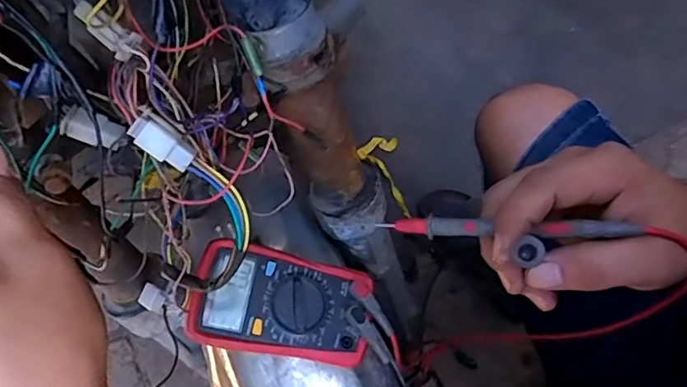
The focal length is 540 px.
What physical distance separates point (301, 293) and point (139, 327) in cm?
16.3

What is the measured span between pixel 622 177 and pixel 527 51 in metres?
0.97

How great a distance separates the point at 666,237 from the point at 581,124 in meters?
0.28

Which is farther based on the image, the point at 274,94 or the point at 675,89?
the point at 675,89

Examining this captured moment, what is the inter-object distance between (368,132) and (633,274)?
82.3 cm

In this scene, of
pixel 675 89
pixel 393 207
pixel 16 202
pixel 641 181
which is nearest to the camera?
pixel 16 202

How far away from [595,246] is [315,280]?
201mm

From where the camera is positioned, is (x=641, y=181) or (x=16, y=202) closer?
(x=16, y=202)

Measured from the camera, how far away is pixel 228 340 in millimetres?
377

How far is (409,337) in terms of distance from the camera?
644 millimetres

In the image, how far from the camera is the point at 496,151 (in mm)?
572

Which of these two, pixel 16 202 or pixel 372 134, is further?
pixel 372 134

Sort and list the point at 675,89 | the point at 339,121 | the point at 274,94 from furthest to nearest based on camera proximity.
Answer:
the point at 675,89 > the point at 339,121 > the point at 274,94

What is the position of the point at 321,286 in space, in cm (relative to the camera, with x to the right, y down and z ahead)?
(-1.7, 6.9, 40.5)

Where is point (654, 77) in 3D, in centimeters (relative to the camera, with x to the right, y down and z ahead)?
(67.5, -25.1, 118.2)

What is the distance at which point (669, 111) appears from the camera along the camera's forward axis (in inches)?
45.00

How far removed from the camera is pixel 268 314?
39.0 centimetres

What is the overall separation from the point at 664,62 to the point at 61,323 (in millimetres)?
1328

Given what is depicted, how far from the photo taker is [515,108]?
565 mm

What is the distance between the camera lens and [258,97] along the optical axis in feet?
1.11

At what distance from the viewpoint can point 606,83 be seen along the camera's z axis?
1169 mm

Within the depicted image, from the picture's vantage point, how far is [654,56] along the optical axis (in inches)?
47.11

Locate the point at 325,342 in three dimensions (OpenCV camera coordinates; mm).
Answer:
(-13, 107, 391)
